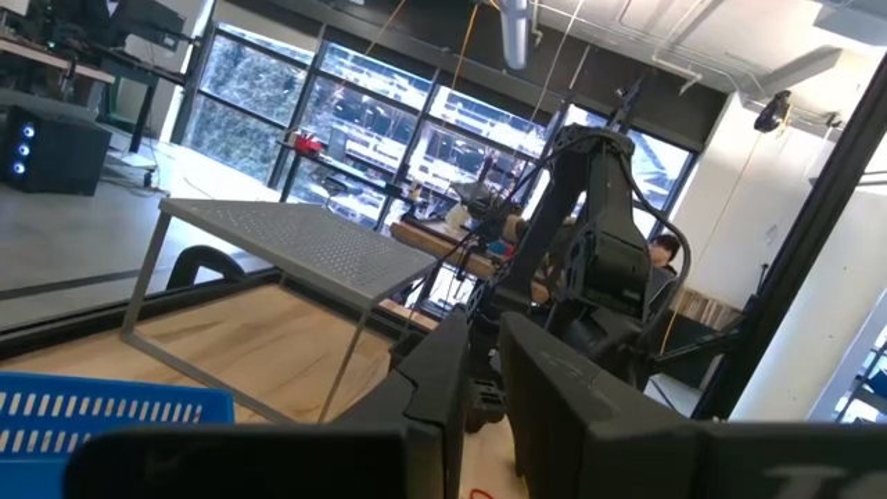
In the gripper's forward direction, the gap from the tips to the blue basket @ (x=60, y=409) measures 14.3 cm.
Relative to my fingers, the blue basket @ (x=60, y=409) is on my left.
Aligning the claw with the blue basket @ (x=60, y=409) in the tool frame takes 26.6 cm to the left and 14.2 cm down.
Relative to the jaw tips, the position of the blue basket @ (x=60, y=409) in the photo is lower.
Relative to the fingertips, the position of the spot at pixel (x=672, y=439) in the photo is lower.
